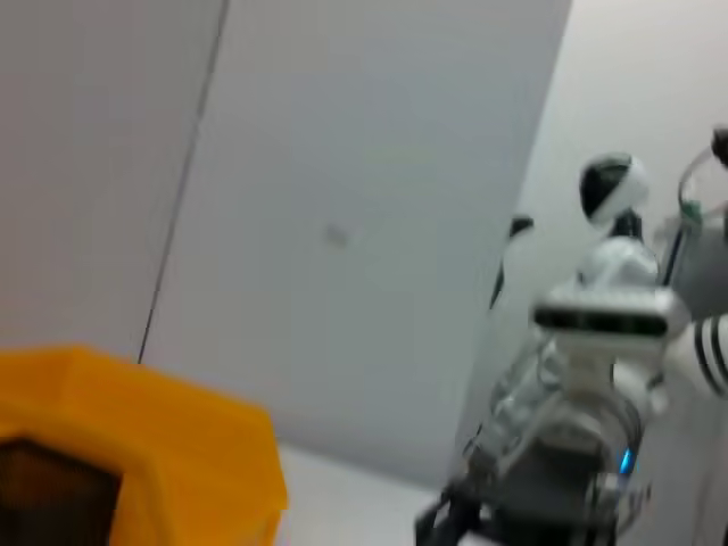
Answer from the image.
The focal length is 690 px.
Q: I need to know which of point (646,218) and point (80,253) is farther from the camera.
A: point (646,218)
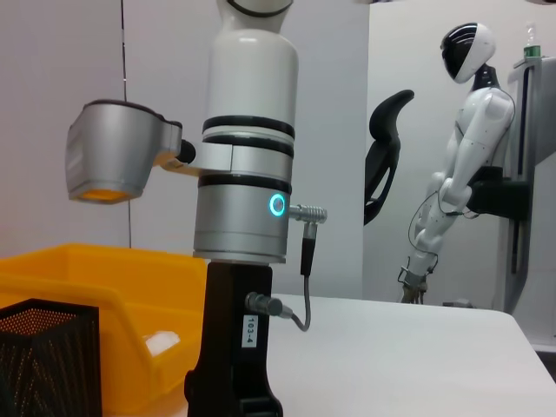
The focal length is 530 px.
Q: I need to know which of point (360,160) and point (488,122) is farther from the camera.
A: point (488,122)
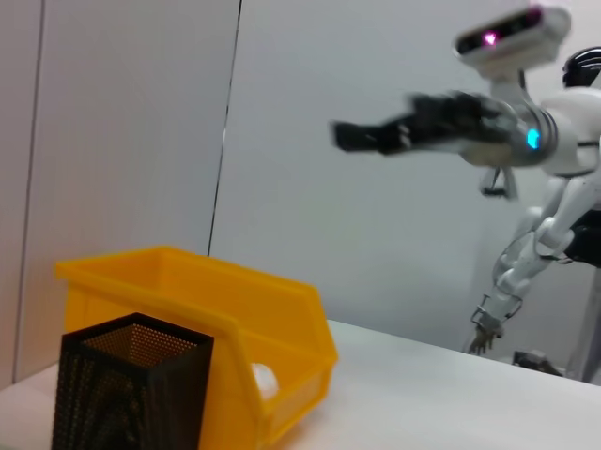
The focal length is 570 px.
Q: I need to know which of point (453,292) and point (585,52) is farther from the camera.
A: point (585,52)
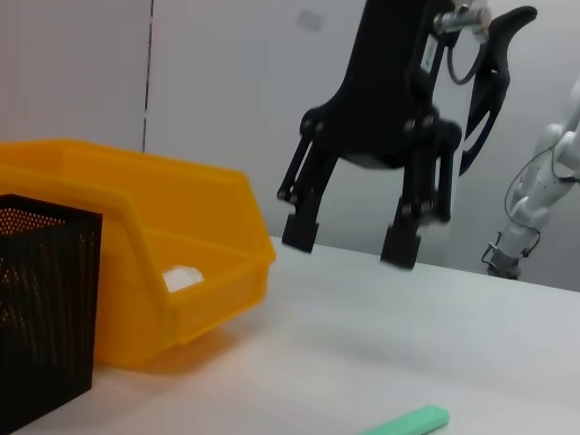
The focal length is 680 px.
Q: I need to know which of point (401,44) and point (532,57) is farther from the camera.
A: point (532,57)
